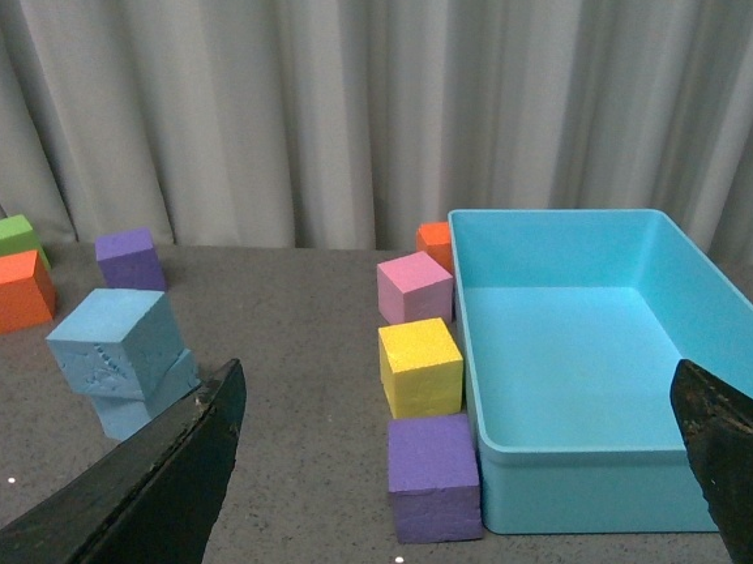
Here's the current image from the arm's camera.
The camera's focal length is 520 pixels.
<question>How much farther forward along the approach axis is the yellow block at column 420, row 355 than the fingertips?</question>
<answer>Approx. 25.5 centimetres.</answer>
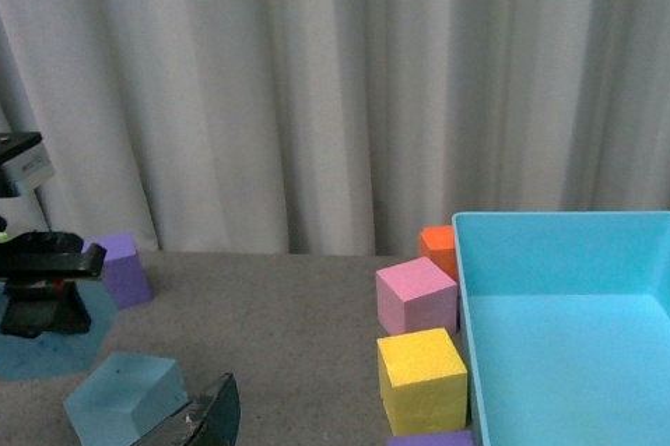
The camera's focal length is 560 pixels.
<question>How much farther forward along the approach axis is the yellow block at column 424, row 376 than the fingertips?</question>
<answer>Approx. 24.7 centimetres.</answer>
